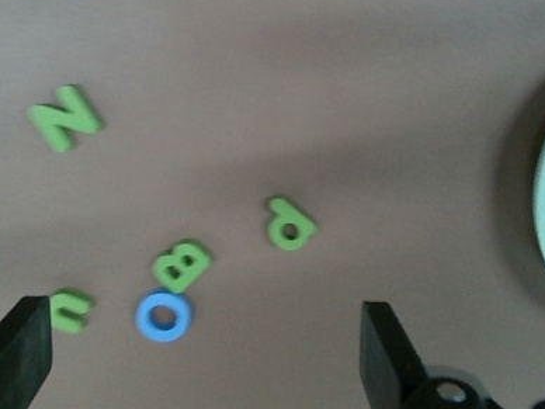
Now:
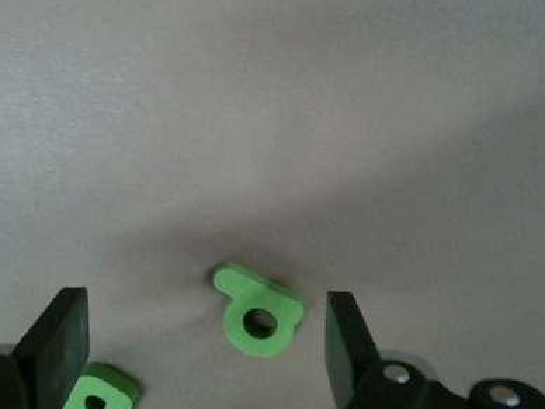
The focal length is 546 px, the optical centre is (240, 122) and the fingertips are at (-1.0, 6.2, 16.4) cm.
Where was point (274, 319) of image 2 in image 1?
[299, 230]
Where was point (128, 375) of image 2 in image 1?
[206, 248]
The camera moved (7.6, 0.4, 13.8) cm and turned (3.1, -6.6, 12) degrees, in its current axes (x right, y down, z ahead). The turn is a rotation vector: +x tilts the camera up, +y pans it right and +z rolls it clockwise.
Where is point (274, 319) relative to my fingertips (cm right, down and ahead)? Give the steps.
In image 1: (299, 230)
Lens distortion: small
Without the rotation = (299, 230) rotated by (-3.1, 6.6, -12) degrees = (390, 242)
Shift in x = 390 - 274 = 116 px
Pixels from centre = 390 - 240 = 150 px
Depth = (focal length * move right - pixels from centre * move ahead) / shift = (546 * 7.6 - 150 * 13.8) / 116 = (4149.6 - 2070) / 116 = 2079.6 / 116 = 17.9 cm
Right of the camera = (x - centre x) * depth / focal length = (274 - 240) * 17.9 / 546 = 1.1 cm
Down from the camera = (y - centre y) * depth / focal length = (319 - 122) * 17.9 / 546 = 6.5 cm
From the fingertips = (right, down, depth) - fingertips = (1.1, 6.5, 17.9) - (-1.0, 6.2, 16.4) = (2.1, 0.3, 1.5) cm
If I closed now, would that point be between the fingertips? maybe
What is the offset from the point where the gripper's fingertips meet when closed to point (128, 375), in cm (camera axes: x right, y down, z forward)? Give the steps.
In image 1: (206, 248)
Lens distortion: small
Without the rotation = (206, 248) rotated by (-3.1, 6.6, -12) degrees = (299, 277)
Shift in x = 299 - 128 = 171 px
Pixels from centre = 299 - 240 = 59 px
Depth = (focal length * move right - pixels from centre * move ahead) / shift = (546 * 7.6 - 59 * 13.8) / 171 = (4149.6 - 814.2) / 171 = 3335.4 / 171 = 19.5 cm
Right of the camera = (x - centre x) * depth / focal length = (128 - 240) * 19.5 / 546 = -4.0 cm
Down from the camera = (y - centre y) * depth / focal length = (375 - 122) * 19.5 / 546 = 9.0 cm
From the fingertips = (right, down, depth) - fingertips = (-4.0, 9.0, 19.5) - (-1.0, 6.2, 16.4) = (-3.0, 2.8, 3.1) cm
If I closed now, would that point be between the fingertips? no
